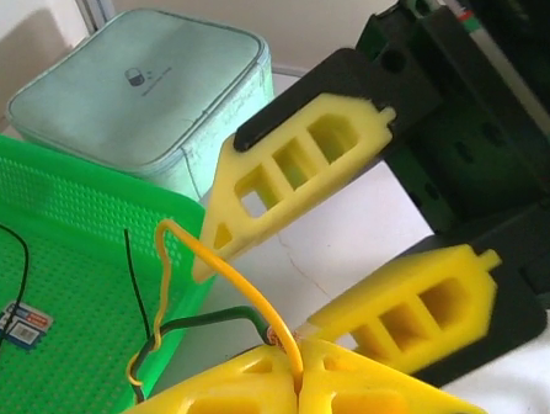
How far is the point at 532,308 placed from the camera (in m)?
0.11

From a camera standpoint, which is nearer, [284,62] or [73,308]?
[73,308]

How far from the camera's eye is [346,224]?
521mm

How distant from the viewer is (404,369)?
0.377ft

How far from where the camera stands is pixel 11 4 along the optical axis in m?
0.66

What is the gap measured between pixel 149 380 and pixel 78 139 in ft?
0.89

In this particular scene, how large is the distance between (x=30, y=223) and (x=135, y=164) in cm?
16.4

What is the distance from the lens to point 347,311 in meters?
0.12

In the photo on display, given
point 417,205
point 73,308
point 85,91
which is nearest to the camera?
point 417,205

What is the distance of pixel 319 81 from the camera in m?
0.12

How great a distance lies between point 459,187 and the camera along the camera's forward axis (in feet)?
0.47

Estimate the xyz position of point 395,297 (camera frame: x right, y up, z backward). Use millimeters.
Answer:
(29, -22, -115)

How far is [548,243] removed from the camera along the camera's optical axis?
0.367 feet

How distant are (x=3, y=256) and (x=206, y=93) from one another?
0.905 feet

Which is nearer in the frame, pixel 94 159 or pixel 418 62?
pixel 418 62

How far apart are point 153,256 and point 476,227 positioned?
40.5 centimetres

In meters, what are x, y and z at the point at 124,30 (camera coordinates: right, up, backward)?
(-0.195, 0.229, -0.623)

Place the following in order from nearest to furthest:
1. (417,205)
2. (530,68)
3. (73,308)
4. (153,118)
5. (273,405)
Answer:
(273,405), (530,68), (417,205), (73,308), (153,118)

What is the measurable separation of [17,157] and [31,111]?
69mm

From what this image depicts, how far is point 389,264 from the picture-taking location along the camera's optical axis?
153 millimetres

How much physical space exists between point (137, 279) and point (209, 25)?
1.091ft

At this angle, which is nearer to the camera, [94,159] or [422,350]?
[422,350]

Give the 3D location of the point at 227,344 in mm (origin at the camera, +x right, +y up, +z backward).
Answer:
(-44, -125, -450)
